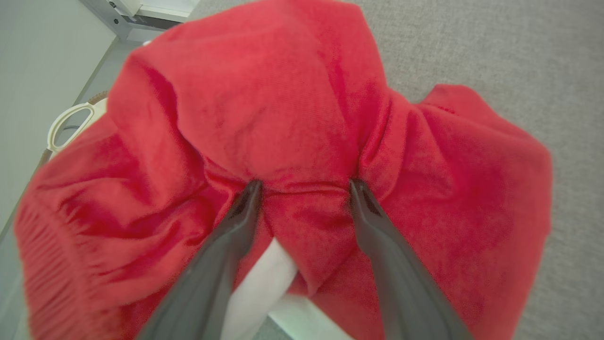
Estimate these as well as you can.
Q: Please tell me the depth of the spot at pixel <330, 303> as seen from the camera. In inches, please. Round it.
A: around 4 inches
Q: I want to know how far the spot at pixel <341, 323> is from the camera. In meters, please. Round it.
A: around 0.09 meters
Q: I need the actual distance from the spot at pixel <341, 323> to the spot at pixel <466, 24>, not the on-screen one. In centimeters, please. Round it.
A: around 16 centimeters
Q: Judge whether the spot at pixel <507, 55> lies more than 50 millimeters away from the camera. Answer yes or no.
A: yes
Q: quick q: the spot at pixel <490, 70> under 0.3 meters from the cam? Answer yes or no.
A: yes
